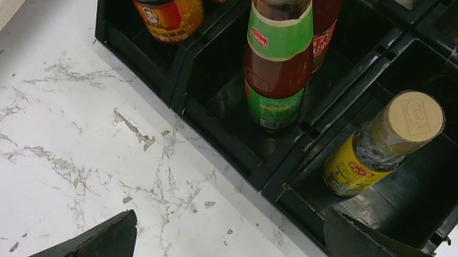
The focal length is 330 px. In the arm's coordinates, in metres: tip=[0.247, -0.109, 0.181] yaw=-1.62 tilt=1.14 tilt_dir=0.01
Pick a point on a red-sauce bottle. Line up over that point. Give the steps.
Red-sauce bottle: at (323, 29)
Where the gripper would land: (255, 241)
Error right in the picture ~ 0.063 m
Error up in the picture ~ 0.158 m
Picture right, in the arm's axes = (cos(yaw), sin(yaw)) = (cos(-1.62), sin(-1.62)) = (-0.049, -0.999)
Picture up, in the arm's axes = (-sin(yaw), cos(yaw)) = (0.999, -0.049)
Move = error right * picture right + error up * picture up = 0.063 * (-0.049, -0.999) + 0.158 * (0.999, -0.049) = (0.155, -0.071) m
New position = tip + move = (0.247, -0.109) + (0.155, -0.071) = (0.402, -0.180) m
Distance to move = sqrt(0.155**2 + (-0.071)**2) = 0.170 m
Already lined up (within 0.02 m)? 0.170 >= 0.02, so no
